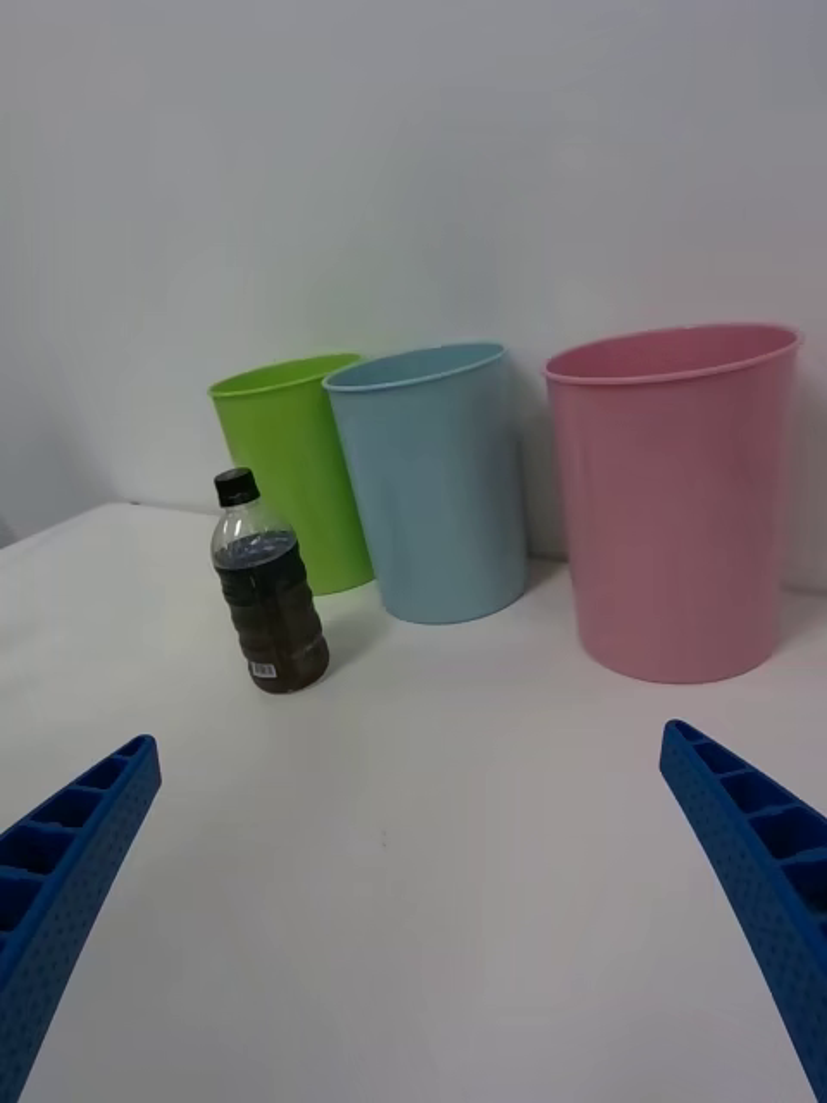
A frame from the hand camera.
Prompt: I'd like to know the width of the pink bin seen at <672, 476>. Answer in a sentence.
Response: I'd estimate 0.139 m.

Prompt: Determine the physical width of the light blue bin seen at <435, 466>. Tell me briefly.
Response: 0.144 m wide.

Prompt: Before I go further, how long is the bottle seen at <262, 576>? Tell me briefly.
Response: Roughly 0.185 m at its longest.

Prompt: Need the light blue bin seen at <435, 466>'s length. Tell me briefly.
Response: Around 0.261 m long.

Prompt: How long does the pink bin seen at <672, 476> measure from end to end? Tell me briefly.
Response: About 0.263 m.

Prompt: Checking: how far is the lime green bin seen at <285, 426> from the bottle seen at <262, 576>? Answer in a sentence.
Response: They're about 0.176 m apart.

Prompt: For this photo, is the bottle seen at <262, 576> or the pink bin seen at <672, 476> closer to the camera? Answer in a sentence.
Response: The pink bin sits closer.

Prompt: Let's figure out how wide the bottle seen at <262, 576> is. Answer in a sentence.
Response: It measures about 0.064 m.

